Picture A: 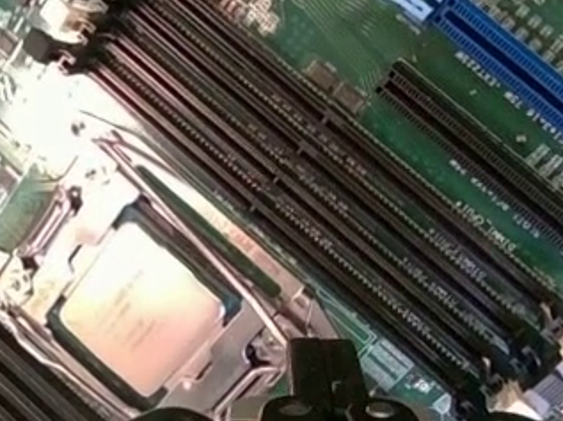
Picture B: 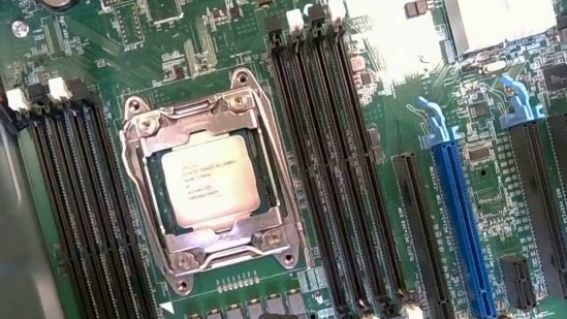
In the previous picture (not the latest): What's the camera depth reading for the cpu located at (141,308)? The depth is 199 mm.
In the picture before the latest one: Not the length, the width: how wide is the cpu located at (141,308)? That'd be about 39 mm.
